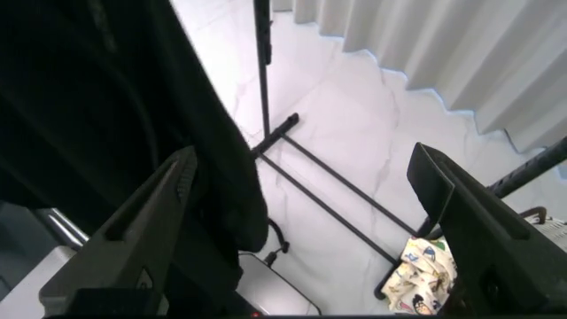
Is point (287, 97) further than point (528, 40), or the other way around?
point (287, 97)

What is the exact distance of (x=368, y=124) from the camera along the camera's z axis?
134.4 cm

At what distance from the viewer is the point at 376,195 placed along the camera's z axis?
1.168 m

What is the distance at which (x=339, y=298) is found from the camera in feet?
3.236

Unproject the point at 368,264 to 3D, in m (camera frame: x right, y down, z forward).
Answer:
(0.312, 0.378, 1.036)

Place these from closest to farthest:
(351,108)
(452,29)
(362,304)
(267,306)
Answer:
(267,306)
(362,304)
(452,29)
(351,108)

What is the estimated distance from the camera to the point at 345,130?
1328 millimetres

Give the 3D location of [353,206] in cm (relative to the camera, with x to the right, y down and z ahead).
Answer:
(28.7, 18.7, 114.4)

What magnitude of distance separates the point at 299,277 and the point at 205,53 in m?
1.234

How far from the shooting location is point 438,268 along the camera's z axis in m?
0.591

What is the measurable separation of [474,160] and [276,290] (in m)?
1.037

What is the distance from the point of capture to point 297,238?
1084 millimetres

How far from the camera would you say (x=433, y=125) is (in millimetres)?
1338

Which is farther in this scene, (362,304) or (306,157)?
(306,157)

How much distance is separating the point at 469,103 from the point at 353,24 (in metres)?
0.665

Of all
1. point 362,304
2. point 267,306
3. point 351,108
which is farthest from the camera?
point 351,108

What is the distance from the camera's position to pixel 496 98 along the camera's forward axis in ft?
3.916

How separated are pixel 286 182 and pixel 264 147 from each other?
0.183 metres

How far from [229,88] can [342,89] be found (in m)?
0.570

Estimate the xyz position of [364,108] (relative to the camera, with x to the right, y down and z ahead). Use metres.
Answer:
(0.400, -0.247, 1.393)

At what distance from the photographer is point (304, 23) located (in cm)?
169.1

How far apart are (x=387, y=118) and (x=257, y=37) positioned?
79.7cm

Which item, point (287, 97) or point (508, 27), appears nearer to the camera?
point (508, 27)
